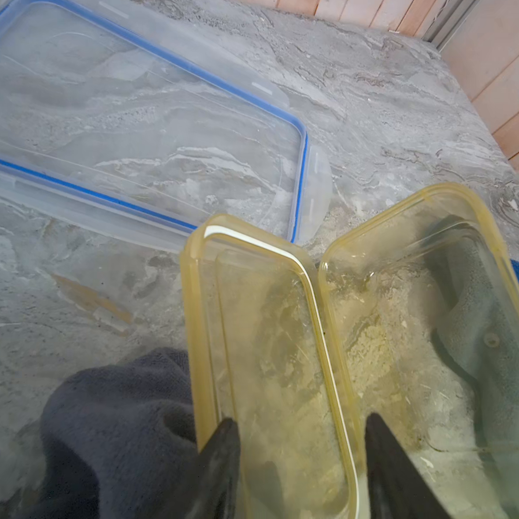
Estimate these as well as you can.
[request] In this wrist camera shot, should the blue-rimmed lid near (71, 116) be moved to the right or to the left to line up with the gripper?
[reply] right
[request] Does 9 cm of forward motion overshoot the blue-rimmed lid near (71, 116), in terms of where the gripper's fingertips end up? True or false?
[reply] false
